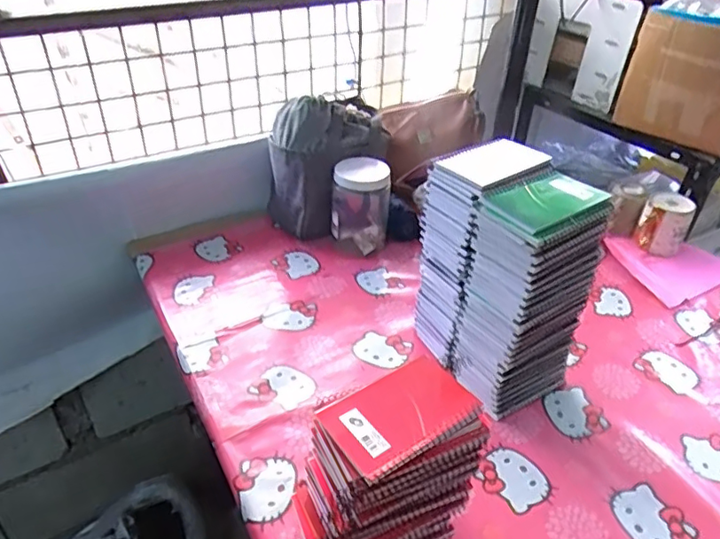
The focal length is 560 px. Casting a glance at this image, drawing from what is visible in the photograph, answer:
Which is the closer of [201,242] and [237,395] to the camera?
[237,395]

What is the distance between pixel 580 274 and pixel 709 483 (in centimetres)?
28.7

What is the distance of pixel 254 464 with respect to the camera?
65.4 centimetres

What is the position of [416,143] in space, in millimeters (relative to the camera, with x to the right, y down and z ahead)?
(114, -255, 1130)

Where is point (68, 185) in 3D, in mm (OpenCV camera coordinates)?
(-473, -136, 909)

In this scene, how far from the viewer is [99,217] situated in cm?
97.1

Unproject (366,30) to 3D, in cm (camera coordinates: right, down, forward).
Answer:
(1.3, -46.7, 109.5)

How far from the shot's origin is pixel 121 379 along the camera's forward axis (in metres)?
1.09

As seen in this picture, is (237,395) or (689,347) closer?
(237,395)

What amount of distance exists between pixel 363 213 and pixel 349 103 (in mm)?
196

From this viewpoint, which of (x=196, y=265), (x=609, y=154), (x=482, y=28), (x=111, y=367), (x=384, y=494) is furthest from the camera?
(x=609, y=154)

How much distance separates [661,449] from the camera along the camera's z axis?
2.257 ft

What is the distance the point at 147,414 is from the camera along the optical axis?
1176 millimetres

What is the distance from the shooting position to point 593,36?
1.13 metres

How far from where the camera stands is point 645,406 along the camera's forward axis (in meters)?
0.74

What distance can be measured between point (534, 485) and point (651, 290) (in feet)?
1.53

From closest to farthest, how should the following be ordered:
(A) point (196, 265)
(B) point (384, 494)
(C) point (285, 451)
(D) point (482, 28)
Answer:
(B) point (384, 494) < (C) point (285, 451) < (A) point (196, 265) < (D) point (482, 28)

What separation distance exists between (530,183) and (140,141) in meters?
0.66

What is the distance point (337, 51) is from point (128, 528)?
3.487 feet

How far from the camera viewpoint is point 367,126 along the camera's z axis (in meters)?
1.01

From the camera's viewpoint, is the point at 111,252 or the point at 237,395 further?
the point at 111,252

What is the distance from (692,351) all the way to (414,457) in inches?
22.64

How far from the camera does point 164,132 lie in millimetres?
975
